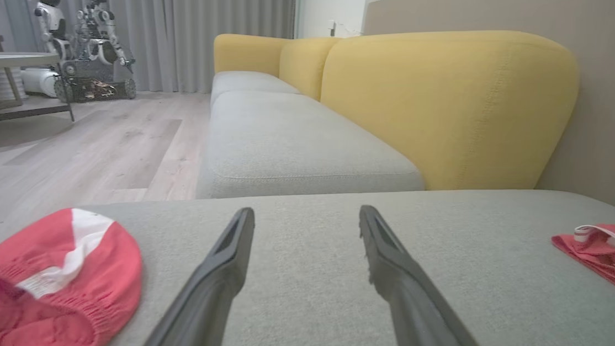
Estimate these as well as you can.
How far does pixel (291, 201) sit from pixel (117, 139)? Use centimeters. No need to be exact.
172 centimetres
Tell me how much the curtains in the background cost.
I can't tell the price of the curtains from a photo.
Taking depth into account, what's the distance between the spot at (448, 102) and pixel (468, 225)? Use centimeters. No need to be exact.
43 centimetres
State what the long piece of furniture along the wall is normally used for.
It is normally used for sitting or lounging on.
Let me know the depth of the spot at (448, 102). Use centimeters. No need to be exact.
69 centimetres
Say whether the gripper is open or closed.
It is open.
